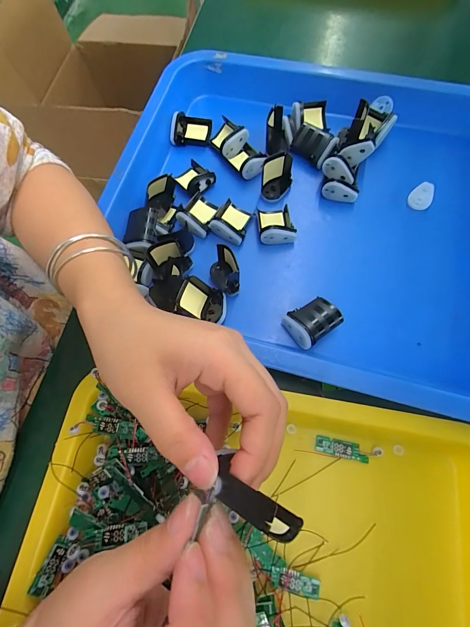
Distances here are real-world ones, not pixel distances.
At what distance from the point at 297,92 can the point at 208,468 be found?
1.301 feet

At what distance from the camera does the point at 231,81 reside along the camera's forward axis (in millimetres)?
368

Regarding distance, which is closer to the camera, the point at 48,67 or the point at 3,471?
the point at 3,471

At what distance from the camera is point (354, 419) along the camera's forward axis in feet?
0.763

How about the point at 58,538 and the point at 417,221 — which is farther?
the point at 417,221

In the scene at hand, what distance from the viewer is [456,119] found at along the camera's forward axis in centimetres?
33.4

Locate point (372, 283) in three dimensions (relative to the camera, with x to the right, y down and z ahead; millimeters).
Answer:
(134, -29, 299)

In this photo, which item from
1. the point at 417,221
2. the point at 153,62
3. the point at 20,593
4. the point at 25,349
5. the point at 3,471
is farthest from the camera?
the point at 153,62

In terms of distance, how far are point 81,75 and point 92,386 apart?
116.4 cm

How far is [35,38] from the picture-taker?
0.913 meters

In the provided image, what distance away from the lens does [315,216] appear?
0.322m

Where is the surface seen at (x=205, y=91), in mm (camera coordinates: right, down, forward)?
(-36, -274, 380)

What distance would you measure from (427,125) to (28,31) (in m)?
1.163

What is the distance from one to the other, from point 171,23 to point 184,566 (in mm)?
1309

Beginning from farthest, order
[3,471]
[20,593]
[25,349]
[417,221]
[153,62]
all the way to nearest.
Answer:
[153,62]
[417,221]
[25,349]
[3,471]
[20,593]

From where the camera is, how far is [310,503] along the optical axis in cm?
23.6

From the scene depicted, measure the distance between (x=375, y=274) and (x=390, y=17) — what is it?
0.434m

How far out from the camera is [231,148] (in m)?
0.339

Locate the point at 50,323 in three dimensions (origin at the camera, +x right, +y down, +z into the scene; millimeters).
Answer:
(-193, 10, 320)

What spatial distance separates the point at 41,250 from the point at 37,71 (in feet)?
3.618

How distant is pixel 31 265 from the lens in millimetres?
258

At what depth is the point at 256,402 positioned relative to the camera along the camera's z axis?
0.446 ft

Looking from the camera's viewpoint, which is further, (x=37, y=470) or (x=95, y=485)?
(x=37, y=470)
